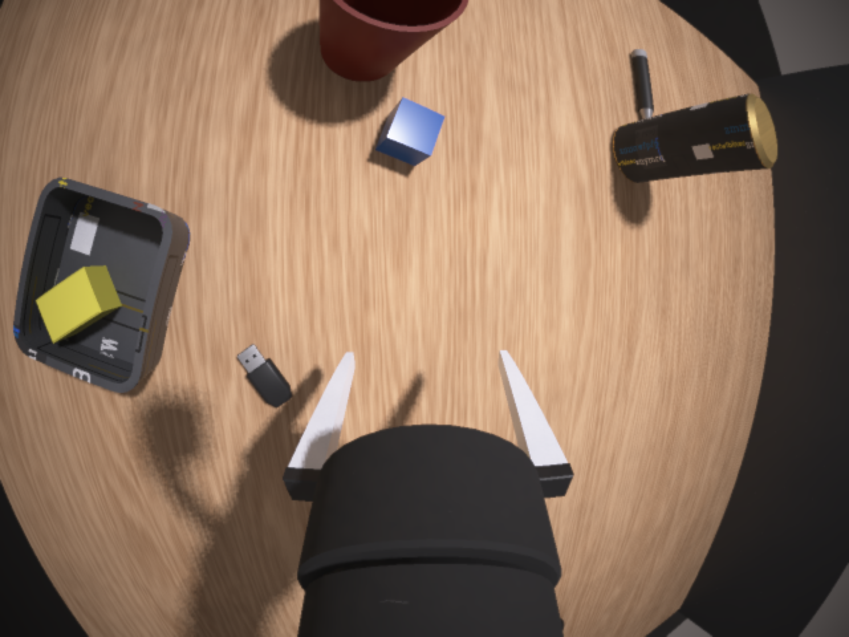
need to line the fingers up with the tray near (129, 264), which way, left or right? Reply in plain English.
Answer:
The tray lies to the gripper's left.
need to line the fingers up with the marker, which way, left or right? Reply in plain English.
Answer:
The marker lies to the gripper's right.
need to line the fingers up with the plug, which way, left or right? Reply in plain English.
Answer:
The plug lies to the gripper's left.
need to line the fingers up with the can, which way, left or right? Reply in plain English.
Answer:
The can lies to the gripper's right.
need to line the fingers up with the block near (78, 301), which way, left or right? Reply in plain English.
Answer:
The block near (78, 301) lies to the gripper's left.
